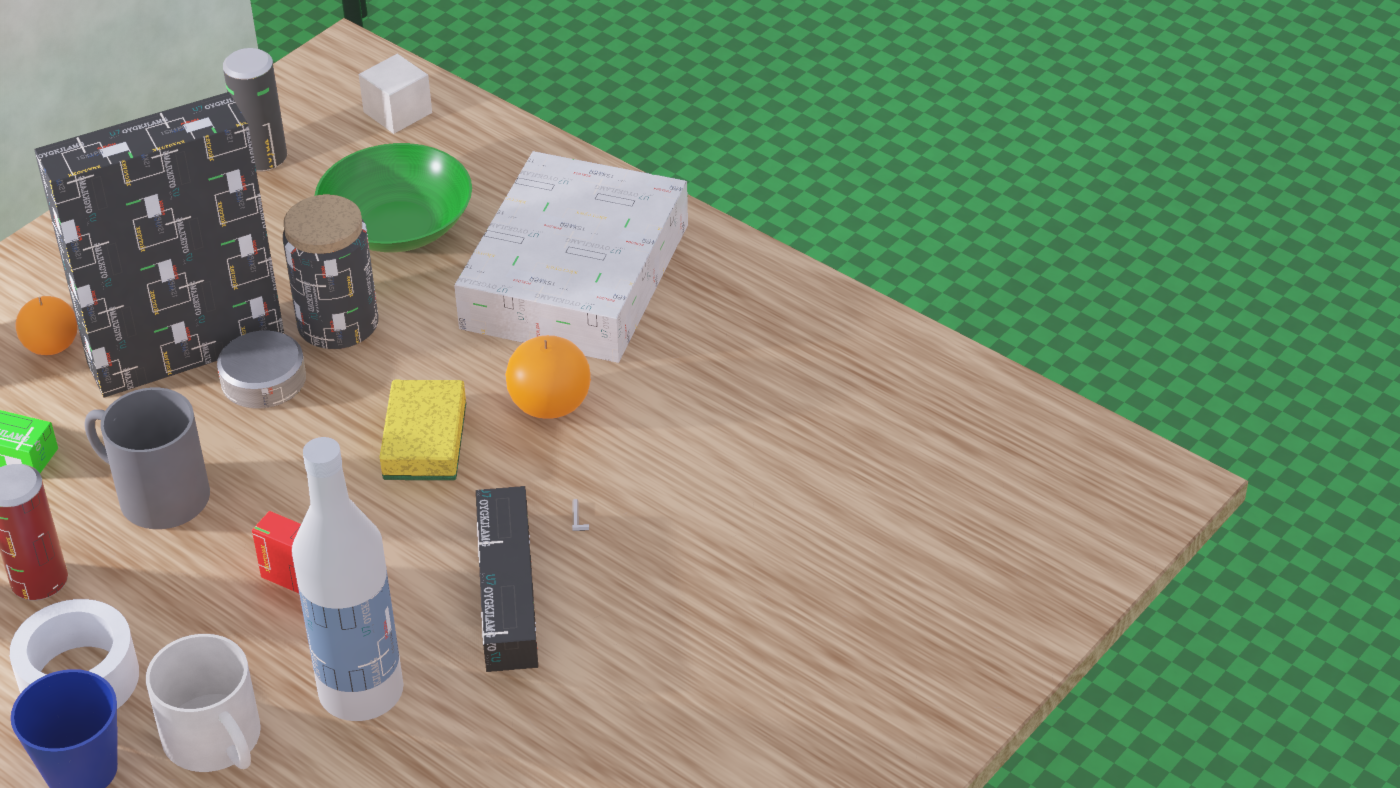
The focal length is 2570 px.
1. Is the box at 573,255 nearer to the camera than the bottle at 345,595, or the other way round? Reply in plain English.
Out of the bottle at 345,595 and the box at 573,255, closest to the camera is the bottle.
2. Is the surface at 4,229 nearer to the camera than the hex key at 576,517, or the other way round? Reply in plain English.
Out of the hex key at 576,517 and the surface at 4,229, closest to the camera is the hex key at 576,517.
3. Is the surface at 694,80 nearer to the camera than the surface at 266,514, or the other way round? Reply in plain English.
Out of the surface at 266,514 and the surface at 694,80, closest to the camera is the surface at 266,514.
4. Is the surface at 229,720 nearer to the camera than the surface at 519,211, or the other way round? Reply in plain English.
Out of the surface at 519,211 and the surface at 229,720, closest to the camera is the surface at 229,720.
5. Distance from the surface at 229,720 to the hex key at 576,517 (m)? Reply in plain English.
In the real scene, the hex key at 576,517 and the surface at 229,720 are separated by 0.41 metres, point to point.
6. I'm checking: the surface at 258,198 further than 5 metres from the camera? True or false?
False.
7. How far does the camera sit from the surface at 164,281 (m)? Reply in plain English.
The range from the camera to the surface at 164,281 is 2.51 metres.
